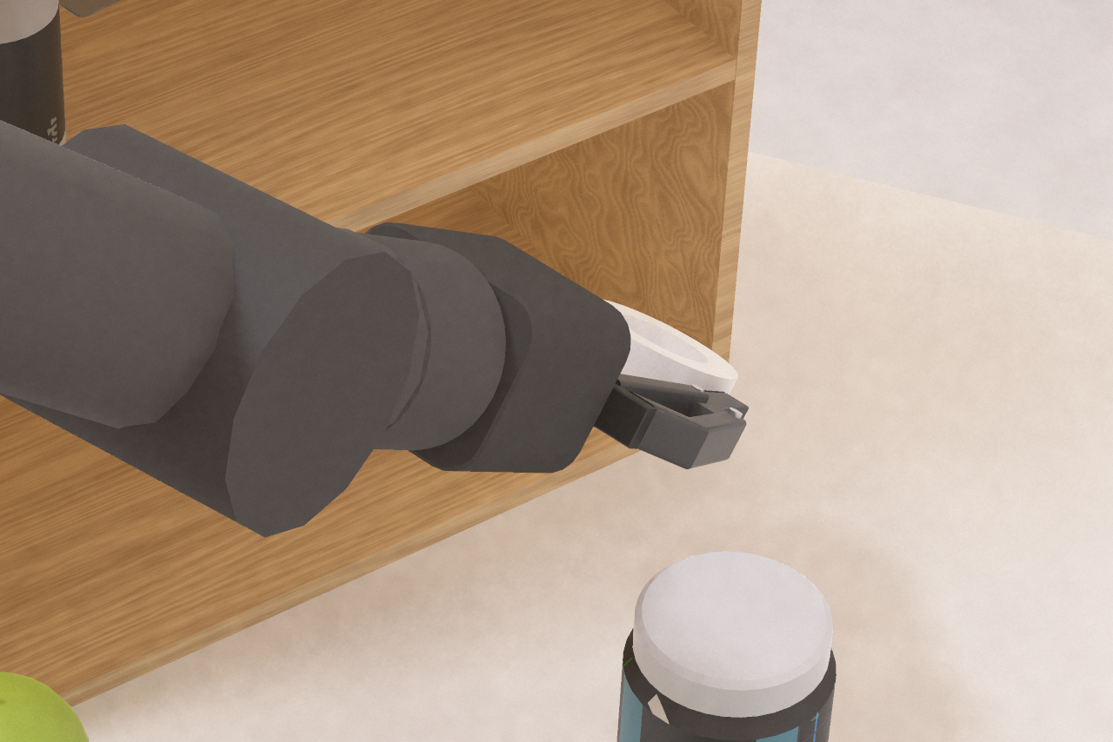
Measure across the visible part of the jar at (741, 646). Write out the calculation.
True size ≈ 6.2 cm
Edge pixels: (624, 646), (830, 646)
Size in the image = 830 − 624 = 206 px
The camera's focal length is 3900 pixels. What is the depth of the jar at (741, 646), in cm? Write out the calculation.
Distance from the camera = focal length × true size / size in the image = 3900 × 6.2 / 206 = 117.4 cm
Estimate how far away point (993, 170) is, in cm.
294.7
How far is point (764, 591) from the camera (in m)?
1.141
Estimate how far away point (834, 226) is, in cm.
149.9
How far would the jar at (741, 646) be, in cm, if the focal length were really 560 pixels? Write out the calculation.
Distance from the camera = focal length × true size / size in the image = 560 × 6.2 / 206 = 16.9 cm
